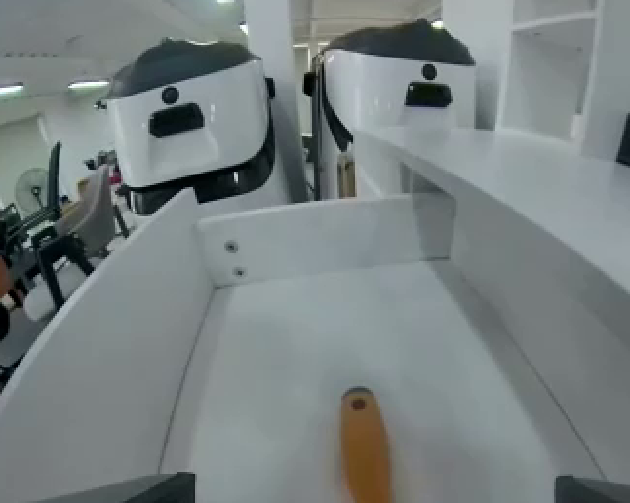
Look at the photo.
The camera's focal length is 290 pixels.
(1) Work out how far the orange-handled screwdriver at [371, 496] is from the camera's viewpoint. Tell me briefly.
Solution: 116 millimetres, roughly.
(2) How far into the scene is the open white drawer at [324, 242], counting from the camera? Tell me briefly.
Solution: Estimated at 340 millimetres.
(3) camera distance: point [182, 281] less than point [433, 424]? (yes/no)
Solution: no
